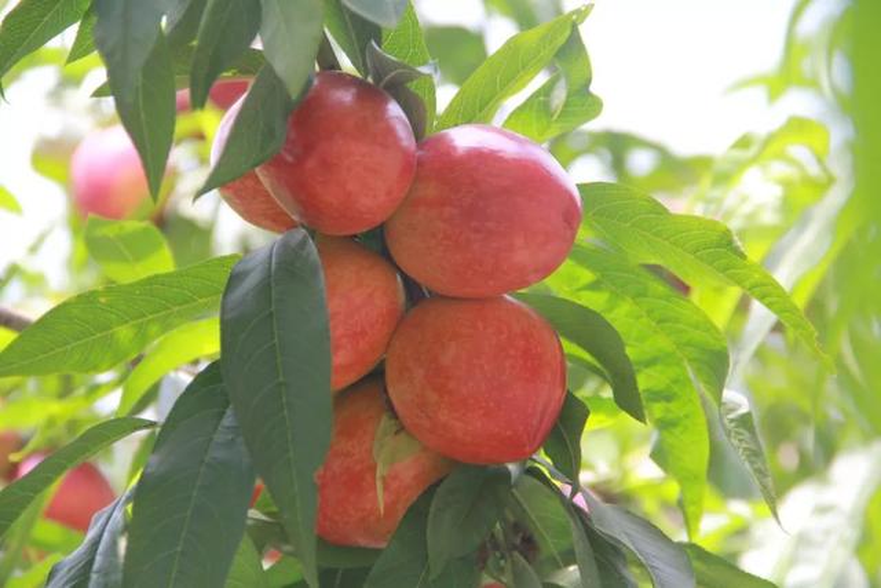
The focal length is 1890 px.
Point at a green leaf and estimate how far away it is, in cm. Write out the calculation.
Pixel: (657, 355)
Edge pixels: (604, 251), (695, 529)
Span in the image = sqrt((695 - 604)^2 + (529 - 251)^2) = 293 px
Real span: about 11.7 cm
Distance from the camera = focal length * real span / span in the image = 1890 * 11.7 / 293 = 75.5 cm
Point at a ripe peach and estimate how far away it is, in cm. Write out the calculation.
Pixel: (483, 214)
Edge pixels: (388, 244), (573, 185)
Span in the image = sqrt((573 - 388)^2 + (244 - 185)^2) = 194 px
Real span: about 6.6 cm
Distance from the camera = focal length * real span / span in the image = 1890 * 6.6 / 194 = 64.3 cm
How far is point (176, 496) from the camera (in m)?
0.600
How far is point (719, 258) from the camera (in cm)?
71.9
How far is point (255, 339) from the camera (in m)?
0.591
